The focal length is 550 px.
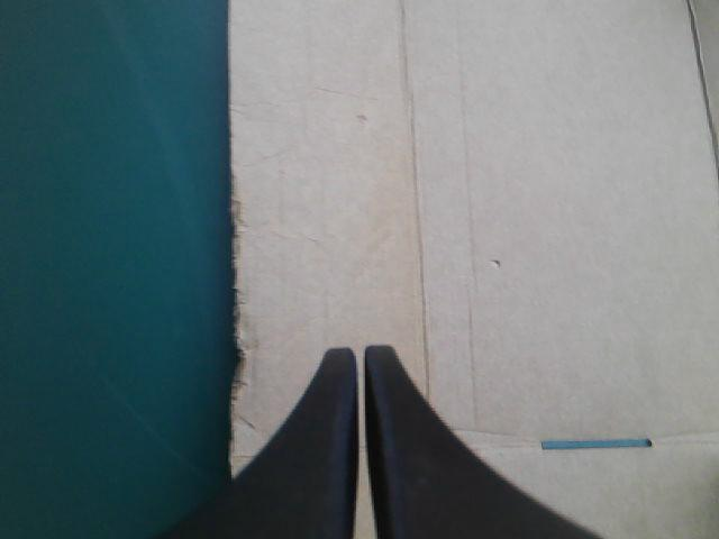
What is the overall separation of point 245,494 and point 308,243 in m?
0.225

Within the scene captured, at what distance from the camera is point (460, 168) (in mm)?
310

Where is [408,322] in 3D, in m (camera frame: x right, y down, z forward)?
(0.028, 0.042, 0.288)

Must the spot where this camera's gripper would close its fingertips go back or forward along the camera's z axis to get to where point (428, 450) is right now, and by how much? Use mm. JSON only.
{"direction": "back", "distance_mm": 43}

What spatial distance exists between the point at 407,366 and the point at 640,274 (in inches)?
5.52

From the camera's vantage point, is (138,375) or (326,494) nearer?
(326,494)

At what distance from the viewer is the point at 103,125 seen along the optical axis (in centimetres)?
29.3

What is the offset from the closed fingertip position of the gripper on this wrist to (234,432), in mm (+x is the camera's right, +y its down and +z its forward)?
(-59, 60, 148)

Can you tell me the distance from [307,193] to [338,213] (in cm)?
2.0

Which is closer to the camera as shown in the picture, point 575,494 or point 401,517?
point 401,517

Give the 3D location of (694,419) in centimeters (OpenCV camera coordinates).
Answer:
(17.9, 9.4, 29.5)

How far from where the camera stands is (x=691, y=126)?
1.080ft

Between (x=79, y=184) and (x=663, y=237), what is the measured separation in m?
0.315

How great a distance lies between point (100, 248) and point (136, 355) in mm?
57

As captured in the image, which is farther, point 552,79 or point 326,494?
point 552,79

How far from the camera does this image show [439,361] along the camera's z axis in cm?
28.7

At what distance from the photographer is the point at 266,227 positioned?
29.1 cm

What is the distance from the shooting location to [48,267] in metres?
0.276

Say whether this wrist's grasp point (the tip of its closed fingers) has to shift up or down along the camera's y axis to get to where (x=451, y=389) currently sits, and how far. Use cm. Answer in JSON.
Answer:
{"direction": "down", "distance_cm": 4.4}

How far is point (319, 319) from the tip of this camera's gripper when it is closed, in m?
0.165

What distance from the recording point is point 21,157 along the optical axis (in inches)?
11.25

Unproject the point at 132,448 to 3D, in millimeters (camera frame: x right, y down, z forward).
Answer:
(-105, 97, 264)

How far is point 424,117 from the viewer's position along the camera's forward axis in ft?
1.029

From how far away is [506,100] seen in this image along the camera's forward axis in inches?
12.63

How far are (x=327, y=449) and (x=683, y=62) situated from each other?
355mm
